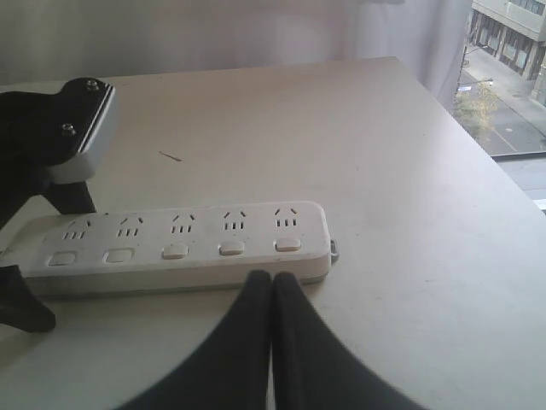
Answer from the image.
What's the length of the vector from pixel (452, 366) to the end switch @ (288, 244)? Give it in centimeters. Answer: 12.0
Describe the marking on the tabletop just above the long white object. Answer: a small dark streak
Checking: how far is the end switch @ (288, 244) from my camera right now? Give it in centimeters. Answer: 28.9
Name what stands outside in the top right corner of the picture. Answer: a building
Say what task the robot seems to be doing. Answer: operating a power strip
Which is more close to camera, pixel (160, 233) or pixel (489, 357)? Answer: pixel (489, 357)
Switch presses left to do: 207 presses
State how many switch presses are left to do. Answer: 207 presses
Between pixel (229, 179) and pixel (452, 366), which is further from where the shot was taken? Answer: pixel (229, 179)
